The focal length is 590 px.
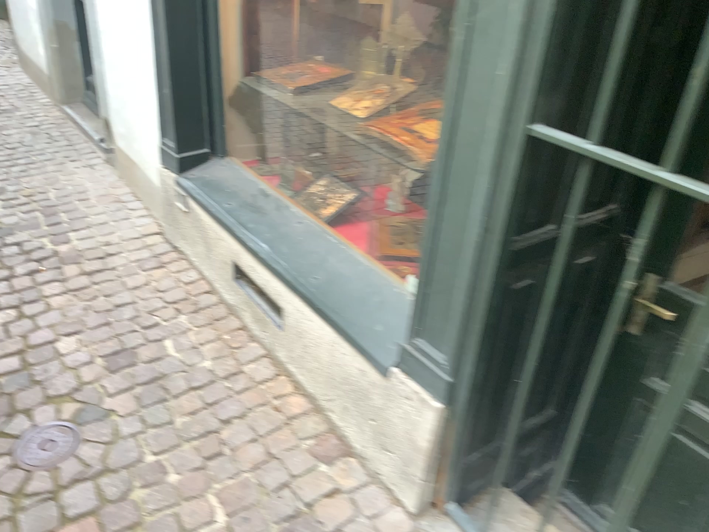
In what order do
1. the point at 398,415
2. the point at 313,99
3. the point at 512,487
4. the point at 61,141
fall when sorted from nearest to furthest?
the point at 398,415
the point at 512,487
the point at 313,99
the point at 61,141

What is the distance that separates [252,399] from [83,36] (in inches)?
122

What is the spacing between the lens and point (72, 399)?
192cm

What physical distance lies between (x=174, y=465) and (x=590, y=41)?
5.01 feet

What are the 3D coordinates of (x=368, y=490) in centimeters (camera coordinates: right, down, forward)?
(6, 63, 165)

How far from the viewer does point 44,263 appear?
2.60 meters

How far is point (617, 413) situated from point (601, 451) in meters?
0.16

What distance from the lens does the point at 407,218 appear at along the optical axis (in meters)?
2.20

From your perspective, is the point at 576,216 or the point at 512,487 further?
the point at 512,487

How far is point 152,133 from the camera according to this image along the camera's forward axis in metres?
2.66

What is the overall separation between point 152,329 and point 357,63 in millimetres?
1406

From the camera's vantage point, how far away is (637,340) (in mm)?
1680

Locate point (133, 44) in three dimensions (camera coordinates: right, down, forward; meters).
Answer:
(-0.98, -1.01, 2.68)

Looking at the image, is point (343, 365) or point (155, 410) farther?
point (155, 410)

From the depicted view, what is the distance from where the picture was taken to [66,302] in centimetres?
237

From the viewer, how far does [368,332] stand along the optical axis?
1.64m

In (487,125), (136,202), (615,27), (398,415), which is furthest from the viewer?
(136,202)

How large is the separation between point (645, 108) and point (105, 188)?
2783 mm

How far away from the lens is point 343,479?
1.69m

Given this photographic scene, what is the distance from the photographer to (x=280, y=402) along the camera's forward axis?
1.96 m

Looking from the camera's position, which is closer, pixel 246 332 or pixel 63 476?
pixel 63 476

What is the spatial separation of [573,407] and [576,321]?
1.15 ft

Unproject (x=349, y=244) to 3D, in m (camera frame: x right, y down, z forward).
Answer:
(0.00, -0.08, 2.08)
